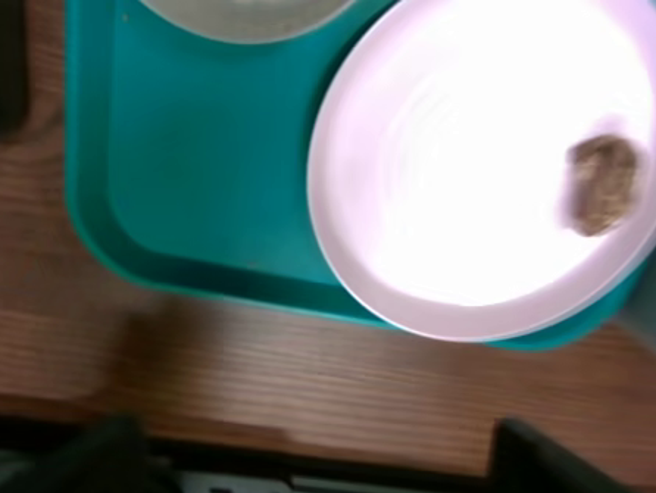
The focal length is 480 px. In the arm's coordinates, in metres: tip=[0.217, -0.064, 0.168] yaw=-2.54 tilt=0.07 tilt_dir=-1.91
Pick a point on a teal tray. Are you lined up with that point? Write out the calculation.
Teal tray: at (191, 109)
Going straight down, the gripper lands at: (299, 199)
Error right in the image ≈ -0.052 m
Error up in the image ≈ 0.045 m
Image right, in the arm's axes = (cos(yaw), sin(yaw)) = (cos(-2.54), sin(-2.54)) = (-0.824, -0.566)
Image up, in the arm's axes = (-sin(yaw), cos(yaw)) = (0.566, -0.824)
Move = error right * image right + error up * image up = -0.052 * (-0.824, -0.566) + 0.045 * (0.566, -0.824) = (0.068, -0.008) m
Goal = tip + move = (0.217, -0.064) + (0.068, -0.008) = (0.285, -0.072) m
Distance to move = sqrt(0.068^2 + (-0.008)^2) = 0.068 m
Lined up (within 0.02 m)? 0.068 >= 0.02, so no
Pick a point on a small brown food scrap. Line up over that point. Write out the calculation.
Small brown food scrap: at (603, 156)
Going straight down, the gripper lands at: (299, 199)
Error right in the image ≈ 0.153 m
Error up in the image ≈ 0.026 m
Image right, in the arm's axes = (cos(yaw), sin(yaw)) = (cos(-2.54), sin(-2.54)) = (-0.824, -0.566)
Image up, in the arm's axes = (-sin(yaw), cos(yaw)) = (0.566, -0.824)
Move = error right * image right + error up * image up = 0.153 * (-0.824, -0.566) + 0.026 * (0.566, -0.824) = (-0.111, -0.108) m
Goal = tip + move = (0.217, -0.064) + (-0.111, -0.108) = (0.106, -0.172) m
Distance to move = sqrt((-0.111)^2 + (-0.108)^2) = 0.155 m
Lined up before moving (within 0.02 m)? 0.155 >= 0.02, so no
